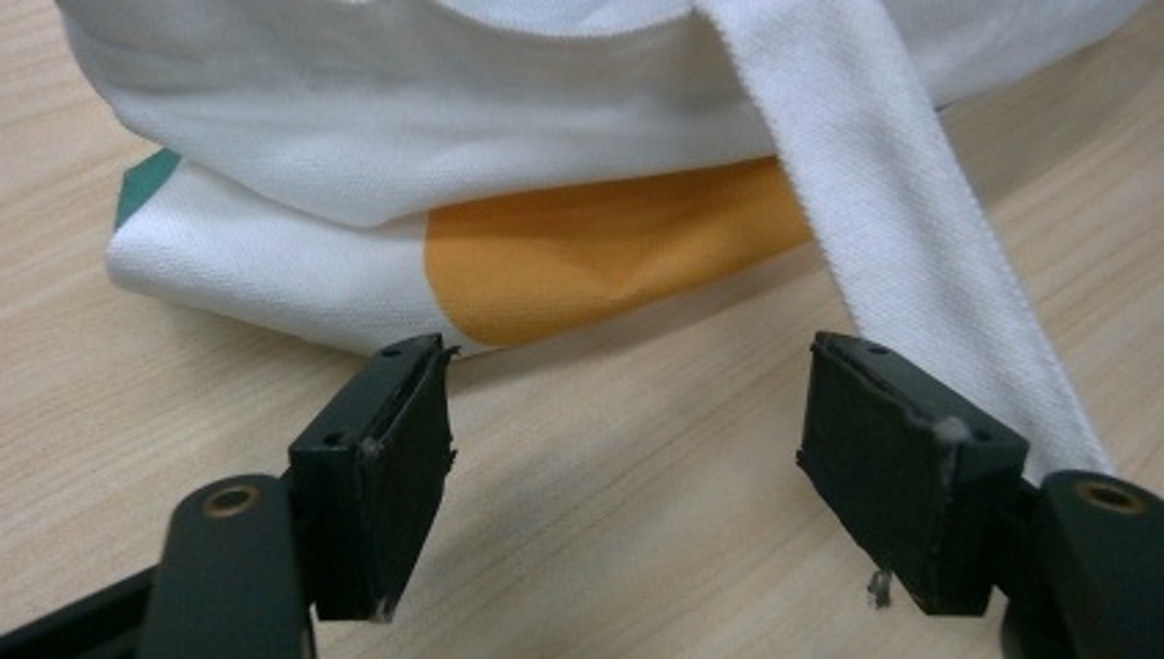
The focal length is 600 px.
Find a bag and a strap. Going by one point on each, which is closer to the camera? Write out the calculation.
Bag: at (470, 171), depth ≈ 12.1 cm
Strap: at (926, 281), depth ≈ 9.6 cm
Depths: 9.6 < 12.1
Answer: strap
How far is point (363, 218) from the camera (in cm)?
12.4
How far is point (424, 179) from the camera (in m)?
0.120
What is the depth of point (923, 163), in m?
0.092
